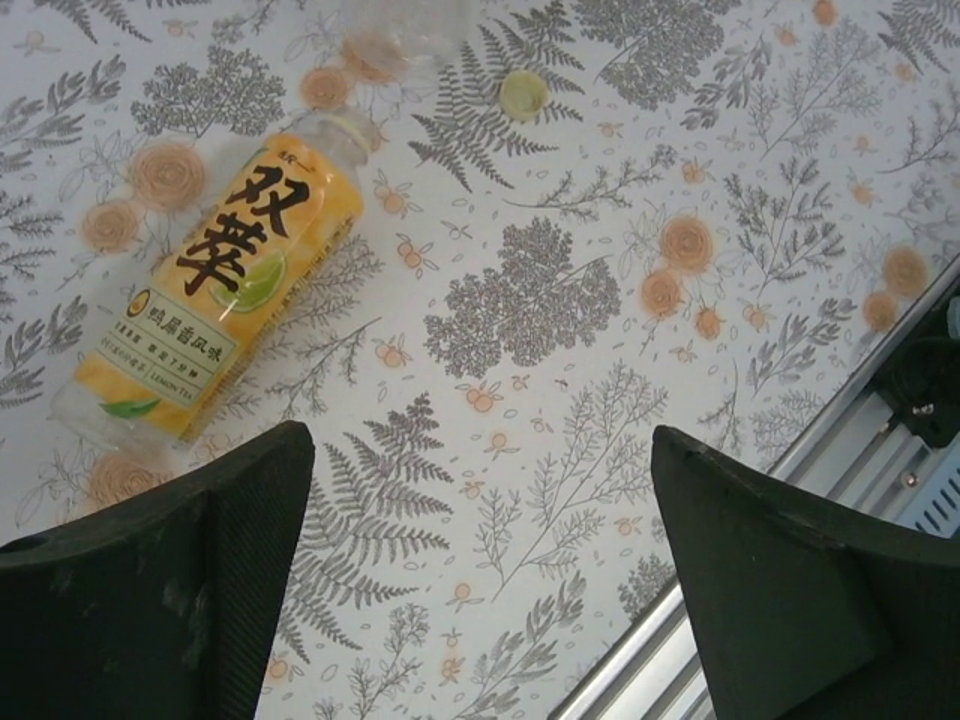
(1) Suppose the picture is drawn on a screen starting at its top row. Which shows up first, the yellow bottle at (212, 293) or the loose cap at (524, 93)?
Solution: The loose cap
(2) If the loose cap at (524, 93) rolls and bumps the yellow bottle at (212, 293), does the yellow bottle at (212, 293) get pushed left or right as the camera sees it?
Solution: Left
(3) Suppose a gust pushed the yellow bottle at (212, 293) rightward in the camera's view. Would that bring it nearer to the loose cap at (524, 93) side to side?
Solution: Yes
